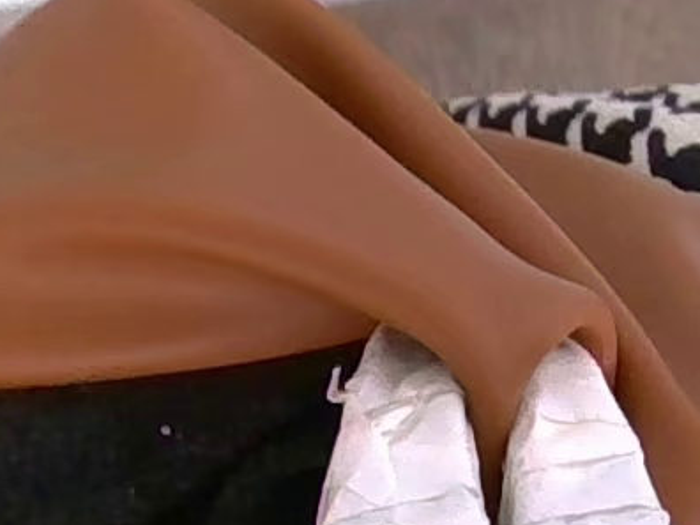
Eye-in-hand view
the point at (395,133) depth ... 14.2 centimetres.
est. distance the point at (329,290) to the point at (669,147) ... 10.8 centimetres.
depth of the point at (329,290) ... 12.1 centimetres.
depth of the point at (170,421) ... 12.7 centimetres.
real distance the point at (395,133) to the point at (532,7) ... 85.6 centimetres.
